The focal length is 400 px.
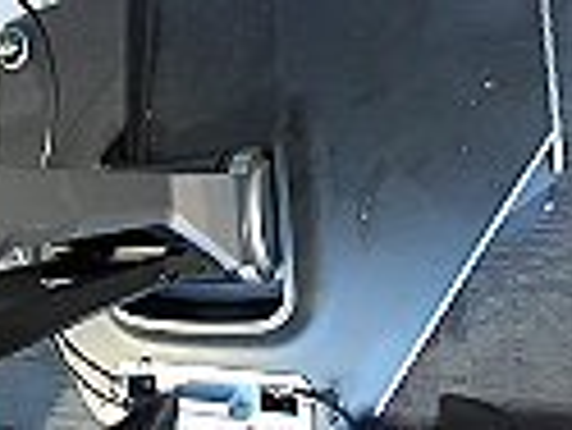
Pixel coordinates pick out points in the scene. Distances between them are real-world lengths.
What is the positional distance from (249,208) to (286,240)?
0.064m

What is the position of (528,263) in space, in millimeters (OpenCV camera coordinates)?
(350, 70, 622)

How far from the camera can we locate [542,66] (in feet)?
1.195

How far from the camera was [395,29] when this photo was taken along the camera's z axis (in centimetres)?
39.3

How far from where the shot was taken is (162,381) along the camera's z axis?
434 mm

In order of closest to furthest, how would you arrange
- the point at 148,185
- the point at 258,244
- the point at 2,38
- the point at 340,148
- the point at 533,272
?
the point at 148,185 → the point at 258,244 → the point at 340,148 → the point at 2,38 → the point at 533,272

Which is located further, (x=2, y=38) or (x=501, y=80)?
(x=2, y=38)

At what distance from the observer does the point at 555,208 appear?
616mm

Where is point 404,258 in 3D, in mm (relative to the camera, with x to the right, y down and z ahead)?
(108, 40, 382)

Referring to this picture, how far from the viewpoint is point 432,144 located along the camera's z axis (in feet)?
1.251

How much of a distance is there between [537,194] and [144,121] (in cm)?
42.1

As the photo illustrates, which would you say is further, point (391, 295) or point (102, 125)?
point (102, 125)

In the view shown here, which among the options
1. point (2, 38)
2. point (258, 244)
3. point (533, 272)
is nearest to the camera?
point (258, 244)

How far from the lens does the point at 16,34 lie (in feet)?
1.622

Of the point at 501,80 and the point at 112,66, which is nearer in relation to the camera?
the point at 501,80

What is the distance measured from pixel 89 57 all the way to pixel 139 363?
0.381 metres

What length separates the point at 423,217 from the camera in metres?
0.380

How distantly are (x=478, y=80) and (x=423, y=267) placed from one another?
174 millimetres

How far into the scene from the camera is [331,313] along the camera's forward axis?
394 millimetres

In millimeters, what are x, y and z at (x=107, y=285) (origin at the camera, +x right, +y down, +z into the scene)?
(-93, 37, 200)

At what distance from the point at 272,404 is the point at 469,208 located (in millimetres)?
265

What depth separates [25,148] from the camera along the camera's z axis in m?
0.498

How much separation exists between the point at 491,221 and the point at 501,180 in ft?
0.120
